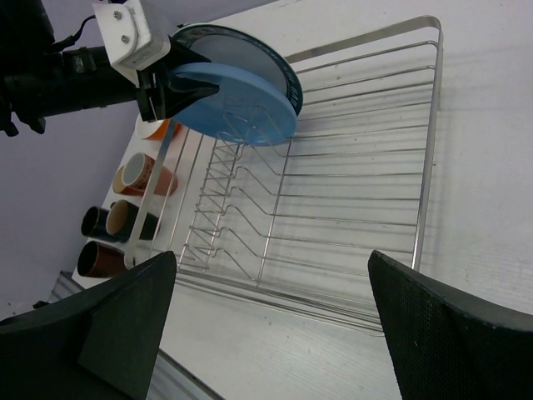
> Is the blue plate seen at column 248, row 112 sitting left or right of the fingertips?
left
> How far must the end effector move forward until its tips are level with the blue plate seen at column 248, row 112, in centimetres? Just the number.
32.2
